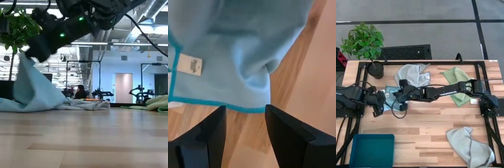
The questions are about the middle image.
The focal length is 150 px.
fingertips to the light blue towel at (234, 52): 107 mm
